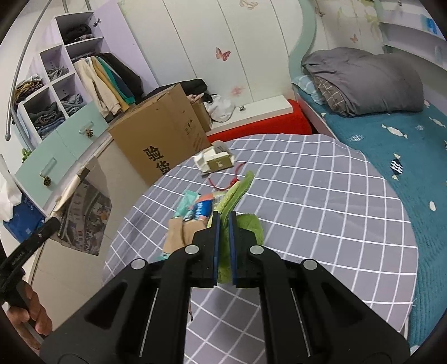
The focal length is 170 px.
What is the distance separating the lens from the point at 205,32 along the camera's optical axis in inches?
38.27

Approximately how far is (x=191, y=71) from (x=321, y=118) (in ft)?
3.53

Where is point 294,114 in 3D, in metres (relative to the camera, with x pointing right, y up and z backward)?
(0.515, 0.485, -1.101)

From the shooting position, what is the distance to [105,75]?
82.0cm

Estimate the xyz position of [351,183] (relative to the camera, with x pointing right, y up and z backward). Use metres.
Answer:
(0.203, -0.005, -0.220)

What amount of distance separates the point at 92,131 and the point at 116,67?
0.58 metres

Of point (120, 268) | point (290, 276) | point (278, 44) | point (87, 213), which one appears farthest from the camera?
point (278, 44)

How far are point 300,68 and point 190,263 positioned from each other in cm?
153.7

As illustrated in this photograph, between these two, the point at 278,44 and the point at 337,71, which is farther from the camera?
the point at 278,44

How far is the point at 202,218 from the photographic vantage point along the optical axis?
268 mm

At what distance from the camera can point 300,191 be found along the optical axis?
25.4 cm

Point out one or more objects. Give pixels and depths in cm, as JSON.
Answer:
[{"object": "teal packet", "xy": [187, 200], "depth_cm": 32.6}, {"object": "blue wrapper", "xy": [202, 211], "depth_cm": 27.8}, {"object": "green leaf sprig", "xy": [237, 193], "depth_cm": 13.6}, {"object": "small torn box", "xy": [213, 161], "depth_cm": 35.0}]

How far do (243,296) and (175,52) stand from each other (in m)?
1.56

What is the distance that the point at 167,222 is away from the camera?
31.6 cm

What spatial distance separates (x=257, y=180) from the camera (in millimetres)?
306

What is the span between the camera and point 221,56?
3.667ft

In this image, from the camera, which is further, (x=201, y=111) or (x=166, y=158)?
(x=201, y=111)

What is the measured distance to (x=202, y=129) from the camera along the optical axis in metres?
1.18
